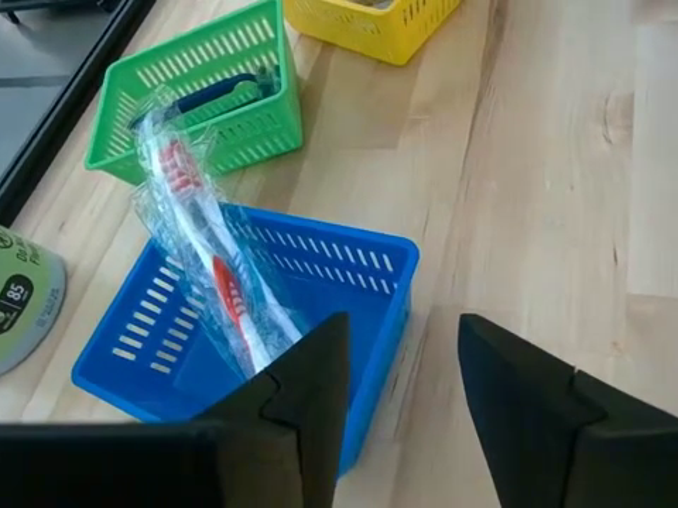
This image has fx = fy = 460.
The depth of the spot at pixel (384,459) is 21.7 centimeters.
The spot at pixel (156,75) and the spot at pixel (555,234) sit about 32.7 centimeters from each other.
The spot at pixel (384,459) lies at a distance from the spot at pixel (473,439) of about 4.3 centimeters.
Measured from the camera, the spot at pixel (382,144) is 31.0 centimeters away.
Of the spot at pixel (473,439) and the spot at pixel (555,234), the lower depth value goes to the spot at pixel (473,439).
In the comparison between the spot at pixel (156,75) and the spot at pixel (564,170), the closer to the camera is the spot at pixel (564,170).
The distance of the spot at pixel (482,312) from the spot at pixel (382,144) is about 13.8 centimeters.
